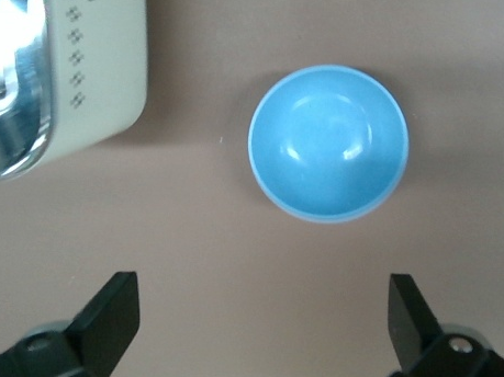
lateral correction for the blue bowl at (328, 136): 46 mm right
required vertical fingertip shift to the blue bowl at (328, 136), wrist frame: 44 mm up
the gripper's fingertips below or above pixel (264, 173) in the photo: below
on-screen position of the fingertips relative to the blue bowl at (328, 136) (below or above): below
